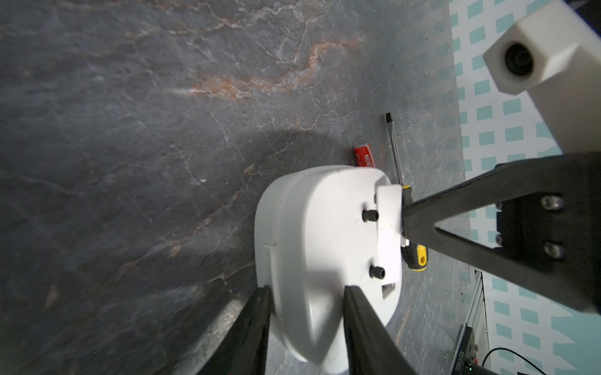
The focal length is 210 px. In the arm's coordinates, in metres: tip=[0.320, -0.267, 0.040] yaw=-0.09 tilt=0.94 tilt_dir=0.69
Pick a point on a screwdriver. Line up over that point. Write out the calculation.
Screwdriver: at (414, 252)
Going straight down, the gripper lands at: (303, 300)
Error right in the picture ≈ 0.162 m
Error up in the picture ≈ 0.000 m
Picture right, in the arm's axes = (cos(yaw), sin(yaw)) = (cos(-0.09), sin(-0.09)) = (0.996, -0.090)
Picture up, in the arm's axes = (-sin(yaw), cos(yaw)) = (0.090, 0.996)
Move = error right * picture right + error up * picture up = 0.162 * (0.996, -0.090) + 0.000 * (0.090, 0.996) = (0.161, -0.015) m
Target = tip + move = (0.320, -0.267) + (0.161, -0.015) = (0.481, -0.282) m
Distance to move = sqrt(0.161^2 + (-0.015)^2) = 0.162 m
Lined up to begin with (within 0.02 m)? 0.162 >= 0.02, so no
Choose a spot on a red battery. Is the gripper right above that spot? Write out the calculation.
Red battery: at (364, 155)
Going straight down, the gripper lands at: (303, 300)
Error right in the picture ≈ 0.085 m
Error up in the picture ≈ 0.081 m
Picture right, in the arm's axes = (cos(yaw), sin(yaw)) = (cos(-0.09), sin(-0.09)) = (0.996, -0.090)
Picture up, in the arm's axes = (-sin(yaw), cos(yaw)) = (0.090, 0.996)
Move = error right * picture right + error up * picture up = 0.085 * (0.996, -0.090) + 0.081 * (0.090, 0.996) = (0.092, 0.073) m
Target = tip + move = (0.320, -0.267) + (0.092, 0.073) = (0.412, -0.194) m
Distance to move = sqrt(0.092^2 + 0.073^2) = 0.117 m
Lined up (within 0.02 m)? 0.117 >= 0.02, so no
